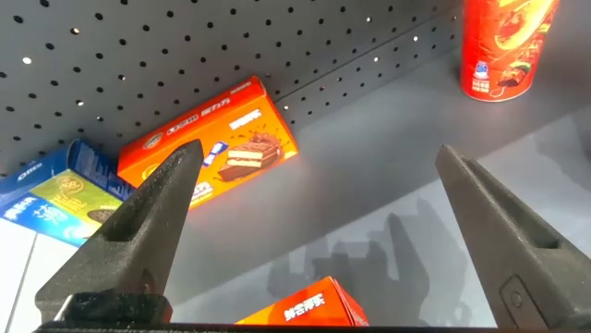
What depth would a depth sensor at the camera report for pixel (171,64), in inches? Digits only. 11.5
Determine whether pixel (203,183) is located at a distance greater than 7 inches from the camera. yes
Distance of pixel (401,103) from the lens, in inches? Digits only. 14.8
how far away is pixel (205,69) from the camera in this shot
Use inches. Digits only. 12.2
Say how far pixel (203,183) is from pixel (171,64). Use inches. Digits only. 5.4
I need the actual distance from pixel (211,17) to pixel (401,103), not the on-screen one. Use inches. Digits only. 9.1
